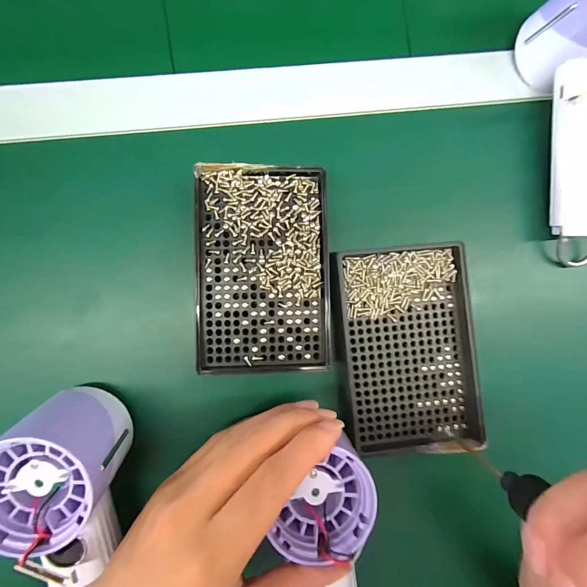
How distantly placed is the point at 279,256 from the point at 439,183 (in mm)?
172

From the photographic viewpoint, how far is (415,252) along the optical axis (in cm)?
22.8

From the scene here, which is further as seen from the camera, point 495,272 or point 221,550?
point 495,272

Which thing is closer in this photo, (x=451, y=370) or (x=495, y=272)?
(x=451, y=370)

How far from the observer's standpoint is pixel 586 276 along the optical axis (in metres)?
0.268

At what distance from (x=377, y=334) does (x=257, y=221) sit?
4.53 inches

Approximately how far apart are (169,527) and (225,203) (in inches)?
7.15

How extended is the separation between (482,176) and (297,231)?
17.5 cm

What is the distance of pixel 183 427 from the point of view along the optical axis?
249 mm

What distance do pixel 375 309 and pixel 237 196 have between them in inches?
4.86

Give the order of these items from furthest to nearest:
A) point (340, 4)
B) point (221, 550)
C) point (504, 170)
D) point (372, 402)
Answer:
point (340, 4) → point (504, 170) → point (372, 402) → point (221, 550)

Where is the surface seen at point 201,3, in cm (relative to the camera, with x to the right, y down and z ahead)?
(-22.7, -71.7, 75.4)

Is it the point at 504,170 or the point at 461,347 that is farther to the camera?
the point at 504,170

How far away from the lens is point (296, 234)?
0.222 metres

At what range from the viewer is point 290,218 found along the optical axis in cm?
22.2

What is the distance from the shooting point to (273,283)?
220mm

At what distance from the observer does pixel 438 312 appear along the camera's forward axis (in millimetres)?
237

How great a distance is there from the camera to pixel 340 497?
0.638ft

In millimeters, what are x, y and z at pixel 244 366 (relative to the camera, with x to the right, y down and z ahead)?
(-34, 49, 222)

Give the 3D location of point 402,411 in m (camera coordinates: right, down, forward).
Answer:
(0.076, 0.082, 0.235)

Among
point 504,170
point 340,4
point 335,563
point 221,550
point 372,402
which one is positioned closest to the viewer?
point 221,550

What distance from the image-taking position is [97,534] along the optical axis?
18.7cm

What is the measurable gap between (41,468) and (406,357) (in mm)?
229
